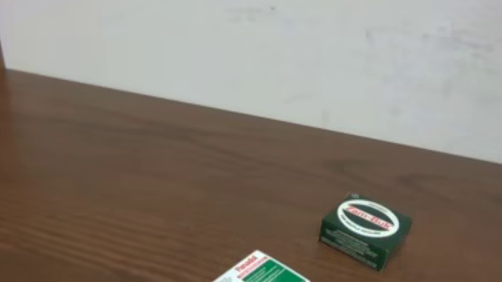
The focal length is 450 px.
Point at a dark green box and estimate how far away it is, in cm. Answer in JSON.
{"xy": [365, 229], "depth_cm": 38.5}
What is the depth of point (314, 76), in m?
0.581
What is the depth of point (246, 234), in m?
0.403
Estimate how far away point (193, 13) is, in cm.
57.6
